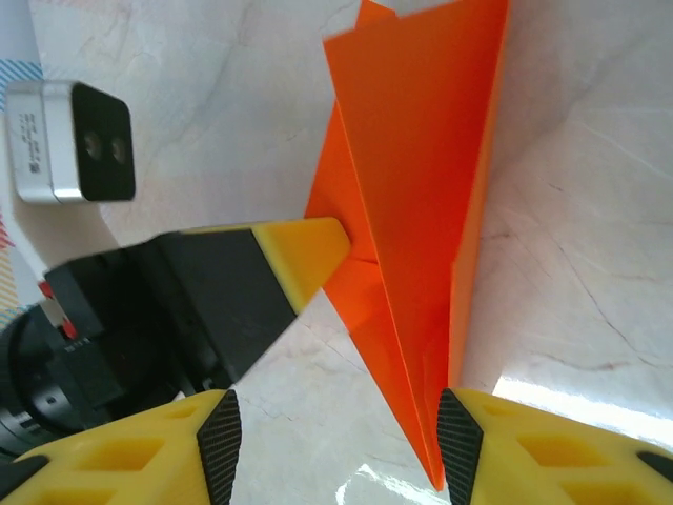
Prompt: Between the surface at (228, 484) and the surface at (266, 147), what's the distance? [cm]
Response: 19.1 centimetres

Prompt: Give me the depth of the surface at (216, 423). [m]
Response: 0.078 metres

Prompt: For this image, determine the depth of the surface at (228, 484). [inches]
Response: 3.4 inches

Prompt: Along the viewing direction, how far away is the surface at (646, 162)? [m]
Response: 0.118 metres

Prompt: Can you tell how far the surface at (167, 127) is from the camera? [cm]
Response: 32.6 centimetres

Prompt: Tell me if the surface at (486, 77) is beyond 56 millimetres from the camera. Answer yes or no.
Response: yes

